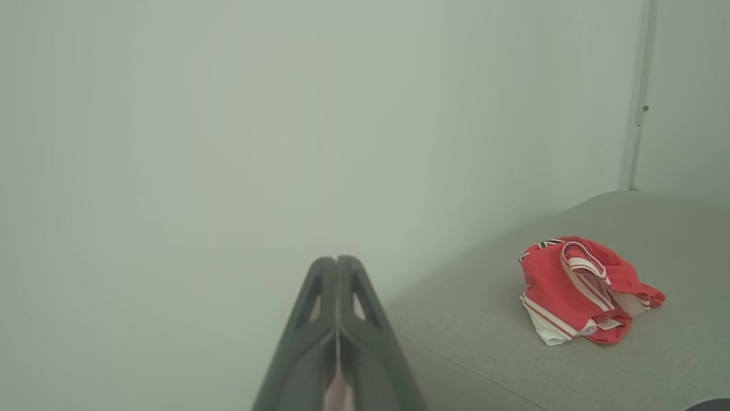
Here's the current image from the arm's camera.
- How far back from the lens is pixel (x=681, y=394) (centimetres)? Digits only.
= 43.1
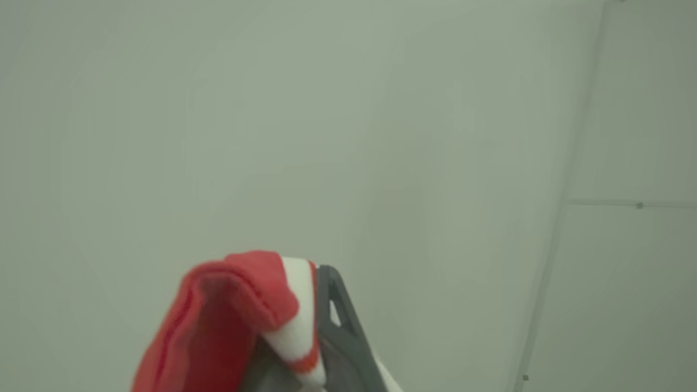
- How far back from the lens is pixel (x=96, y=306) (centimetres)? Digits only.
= 42.1
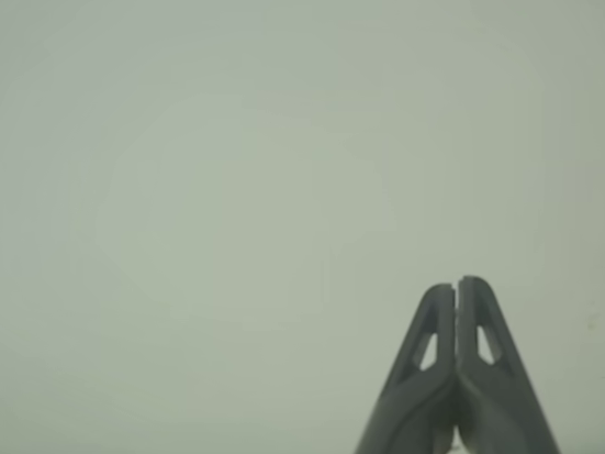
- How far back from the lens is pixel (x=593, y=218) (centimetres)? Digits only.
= 72.5
